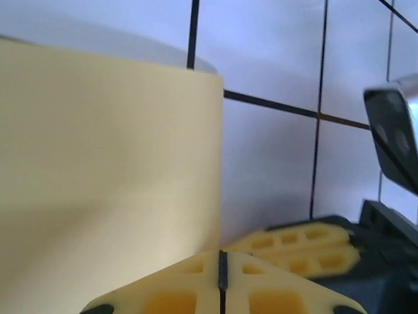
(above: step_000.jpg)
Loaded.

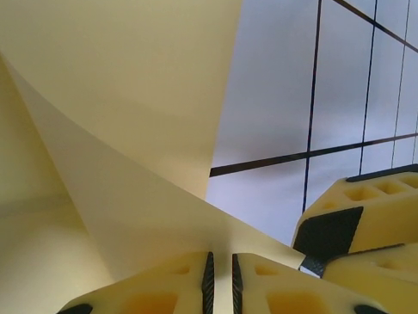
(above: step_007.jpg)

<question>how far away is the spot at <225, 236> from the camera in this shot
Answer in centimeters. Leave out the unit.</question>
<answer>10.5</answer>
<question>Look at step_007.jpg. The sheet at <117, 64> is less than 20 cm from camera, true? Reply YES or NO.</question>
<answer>YES</answer>
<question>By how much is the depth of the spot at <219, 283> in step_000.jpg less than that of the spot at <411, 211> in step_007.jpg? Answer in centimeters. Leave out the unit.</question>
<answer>4.2</answer>
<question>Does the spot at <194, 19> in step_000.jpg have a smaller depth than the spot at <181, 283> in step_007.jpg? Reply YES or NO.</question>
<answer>NO</answer>
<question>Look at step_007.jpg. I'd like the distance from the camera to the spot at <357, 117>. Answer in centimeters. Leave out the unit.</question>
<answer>26.7</answer>
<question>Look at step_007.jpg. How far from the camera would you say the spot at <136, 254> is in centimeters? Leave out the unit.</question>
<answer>11.7</answer>
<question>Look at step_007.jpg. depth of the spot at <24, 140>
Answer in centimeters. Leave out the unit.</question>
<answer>9.1</answer>
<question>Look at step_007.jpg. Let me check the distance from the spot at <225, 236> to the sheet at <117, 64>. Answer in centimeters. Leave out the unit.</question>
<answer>6.4</answer>
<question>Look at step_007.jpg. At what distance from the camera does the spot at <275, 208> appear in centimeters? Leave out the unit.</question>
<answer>19.3</answer>
